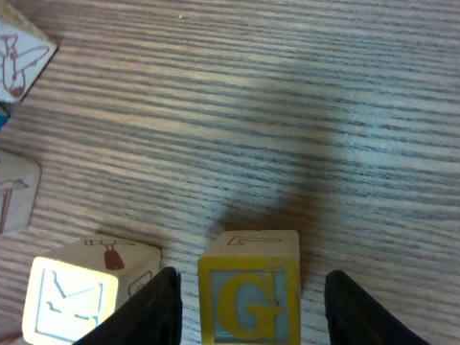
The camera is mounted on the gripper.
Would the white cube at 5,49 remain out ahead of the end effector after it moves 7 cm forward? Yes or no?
No
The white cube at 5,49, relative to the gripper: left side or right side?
left
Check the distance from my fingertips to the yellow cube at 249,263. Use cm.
1.4
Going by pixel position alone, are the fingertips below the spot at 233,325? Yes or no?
No
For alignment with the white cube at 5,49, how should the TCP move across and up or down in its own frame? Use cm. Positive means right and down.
-9.1, -6.5
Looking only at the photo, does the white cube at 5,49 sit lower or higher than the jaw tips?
Higher
